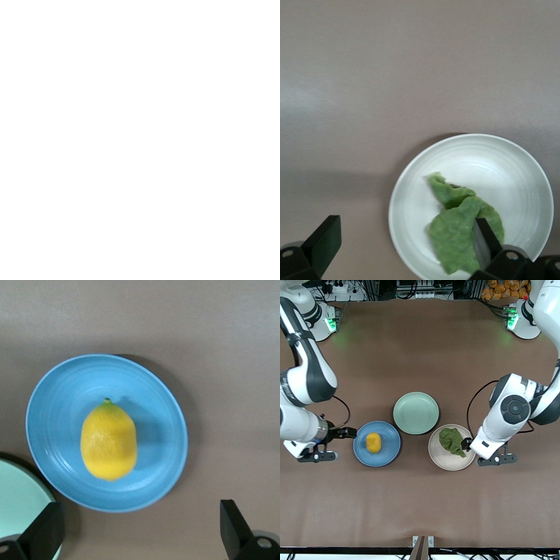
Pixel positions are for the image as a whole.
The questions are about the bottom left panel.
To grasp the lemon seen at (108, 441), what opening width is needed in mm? Roughly 59 millimetres
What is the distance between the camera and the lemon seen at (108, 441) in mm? Roughly 272 millimetres
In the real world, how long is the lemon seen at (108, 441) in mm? Roughly 89 millimetres
